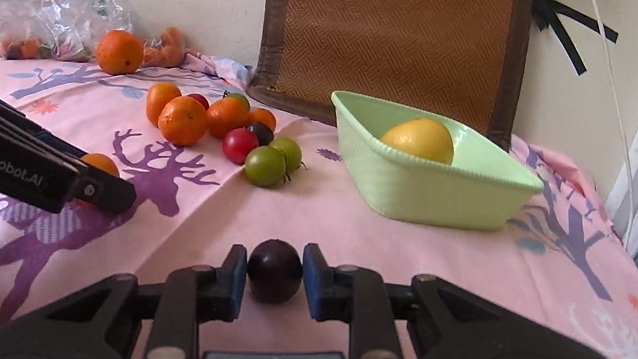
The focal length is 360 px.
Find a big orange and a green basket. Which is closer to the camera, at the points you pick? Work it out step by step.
Big orange: pixel (182, 118), depth ≈ 27.0 cm
Green basket: pixel (478, 192), depth ≈ 22.4 cm
Compare the depths: 22.4 < 27.0
Closer: green basket
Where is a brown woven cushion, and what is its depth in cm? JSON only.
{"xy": [408, 7], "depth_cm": 43.0}
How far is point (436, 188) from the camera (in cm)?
22.2
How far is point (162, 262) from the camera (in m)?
0.162
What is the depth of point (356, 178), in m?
0.280
